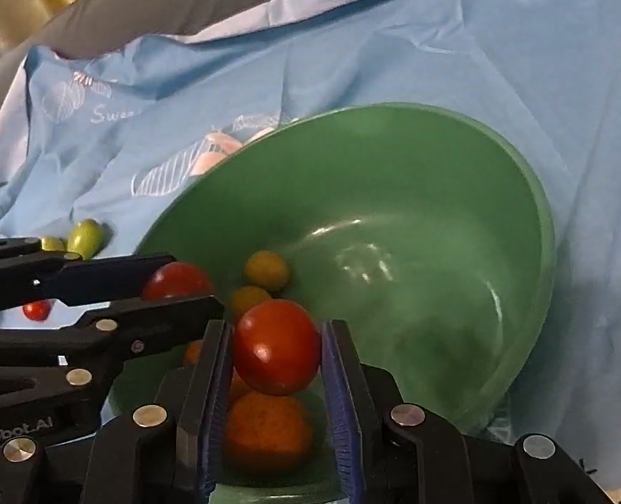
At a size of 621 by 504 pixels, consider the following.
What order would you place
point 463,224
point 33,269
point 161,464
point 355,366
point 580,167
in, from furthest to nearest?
point 580,167
point 463,224
point 33,269
point 355,366
point 161,464

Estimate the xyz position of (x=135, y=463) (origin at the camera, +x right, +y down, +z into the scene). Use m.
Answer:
(-0.029, 0.037, 0.065)

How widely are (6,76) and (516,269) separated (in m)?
0.854

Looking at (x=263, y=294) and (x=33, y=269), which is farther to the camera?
(x=263, y=294)

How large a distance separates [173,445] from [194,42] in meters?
0.615

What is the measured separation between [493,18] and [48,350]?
0.504 metres

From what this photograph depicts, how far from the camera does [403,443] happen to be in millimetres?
77

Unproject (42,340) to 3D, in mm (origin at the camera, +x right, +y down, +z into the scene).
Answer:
(-77, 27, 109)

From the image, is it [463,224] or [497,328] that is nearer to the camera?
[497,328]

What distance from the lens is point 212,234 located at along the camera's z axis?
0.862 feet

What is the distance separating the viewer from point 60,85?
60.6cm

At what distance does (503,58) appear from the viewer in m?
0.361

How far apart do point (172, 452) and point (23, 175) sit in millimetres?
703

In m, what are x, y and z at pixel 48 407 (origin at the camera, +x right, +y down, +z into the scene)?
(-0.063, 0.039, 0.089)

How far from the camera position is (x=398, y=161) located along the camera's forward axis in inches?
9.46

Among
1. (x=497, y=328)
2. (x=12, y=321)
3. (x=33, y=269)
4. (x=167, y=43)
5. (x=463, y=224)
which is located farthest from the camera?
(x=167, y=43)

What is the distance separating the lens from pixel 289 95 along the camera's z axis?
1.427 ft

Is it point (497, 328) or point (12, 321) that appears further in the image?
point (12, 321)

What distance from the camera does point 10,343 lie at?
10.2 cm

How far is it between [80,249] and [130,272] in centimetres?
25.4

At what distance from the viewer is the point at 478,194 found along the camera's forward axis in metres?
0.206

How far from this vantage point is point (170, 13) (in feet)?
1.860

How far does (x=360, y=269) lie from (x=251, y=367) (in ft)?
0.489
